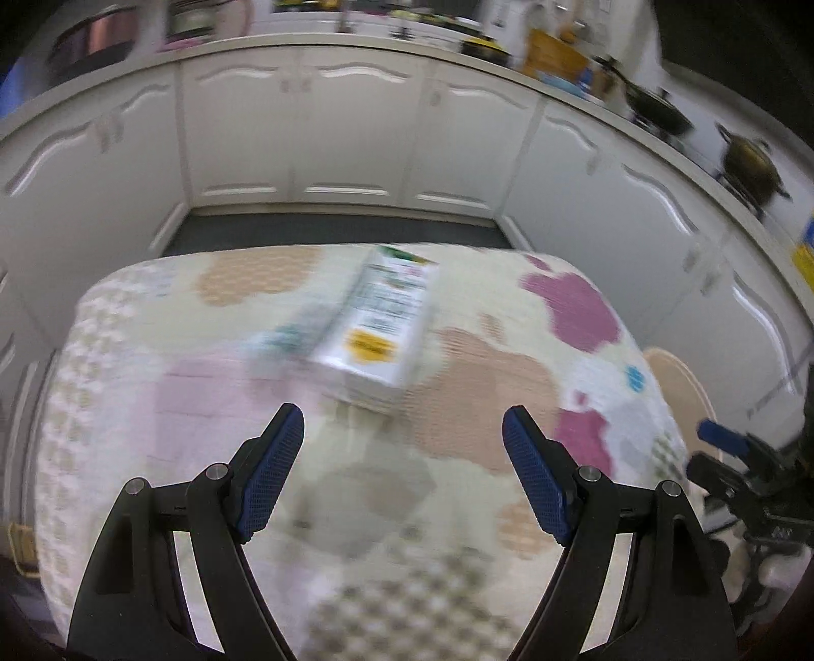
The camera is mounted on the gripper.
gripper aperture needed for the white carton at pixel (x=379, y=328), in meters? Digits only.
0.057
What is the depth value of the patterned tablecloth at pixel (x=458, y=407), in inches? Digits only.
8.2
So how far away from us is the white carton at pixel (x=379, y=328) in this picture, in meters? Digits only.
0.187
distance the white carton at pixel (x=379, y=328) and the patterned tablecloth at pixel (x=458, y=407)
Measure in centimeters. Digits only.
7.8
